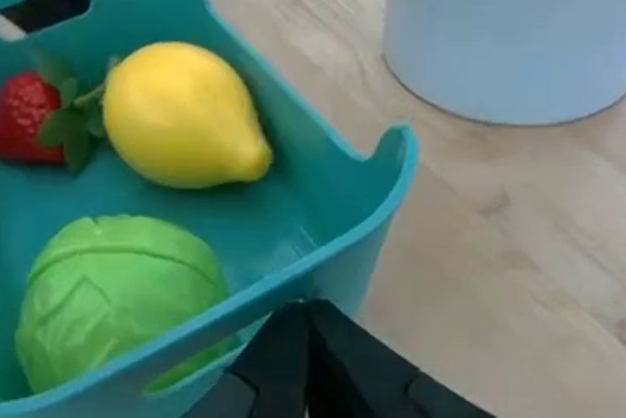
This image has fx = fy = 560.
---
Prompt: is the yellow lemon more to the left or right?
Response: Left

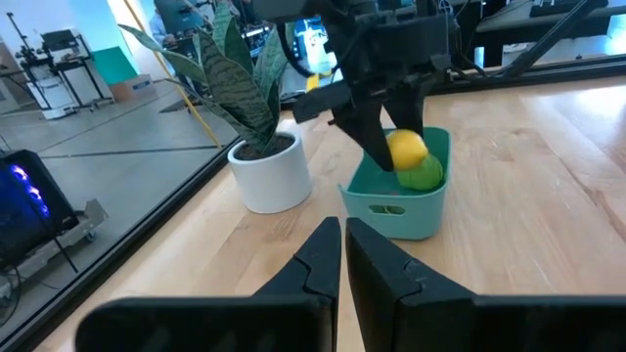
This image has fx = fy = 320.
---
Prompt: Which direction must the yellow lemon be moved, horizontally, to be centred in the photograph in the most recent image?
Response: Left

